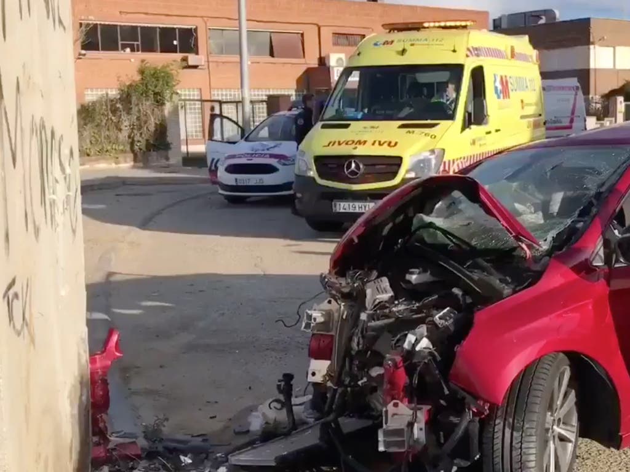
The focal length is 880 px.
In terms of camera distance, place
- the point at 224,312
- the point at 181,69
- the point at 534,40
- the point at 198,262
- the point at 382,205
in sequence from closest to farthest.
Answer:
the point at 382,205 → the point at 224,312 → the point at 198,262 → the point at 181,69 → the point at 534,40

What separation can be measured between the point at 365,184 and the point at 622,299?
7030mm

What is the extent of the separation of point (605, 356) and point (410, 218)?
112 centimetres

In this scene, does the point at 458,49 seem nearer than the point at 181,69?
Yes

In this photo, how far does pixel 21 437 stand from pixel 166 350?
362 centimetres

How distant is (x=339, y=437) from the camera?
158 inches

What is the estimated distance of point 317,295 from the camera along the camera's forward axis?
759 cm

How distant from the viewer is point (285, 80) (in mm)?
44125

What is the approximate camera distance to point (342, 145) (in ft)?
36.4

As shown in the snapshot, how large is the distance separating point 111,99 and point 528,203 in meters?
26.4

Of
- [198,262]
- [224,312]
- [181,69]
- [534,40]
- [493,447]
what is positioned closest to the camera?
[493,447]

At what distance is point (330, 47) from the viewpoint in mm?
46250

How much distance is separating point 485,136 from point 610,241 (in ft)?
25.9

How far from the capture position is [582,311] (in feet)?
12.4

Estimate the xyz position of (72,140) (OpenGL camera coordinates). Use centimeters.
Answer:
(-110, 43, -398)

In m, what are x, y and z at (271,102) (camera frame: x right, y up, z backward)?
(-1.70, 5.23, -34.56)

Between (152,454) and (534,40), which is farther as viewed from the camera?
(534,40)

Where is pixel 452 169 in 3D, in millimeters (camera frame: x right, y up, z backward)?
(1706, 821, -10930)

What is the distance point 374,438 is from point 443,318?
0.74m

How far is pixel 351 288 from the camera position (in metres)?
4.16

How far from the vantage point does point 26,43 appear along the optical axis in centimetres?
330

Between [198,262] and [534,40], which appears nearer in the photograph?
[198,262]

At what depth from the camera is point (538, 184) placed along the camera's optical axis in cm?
479
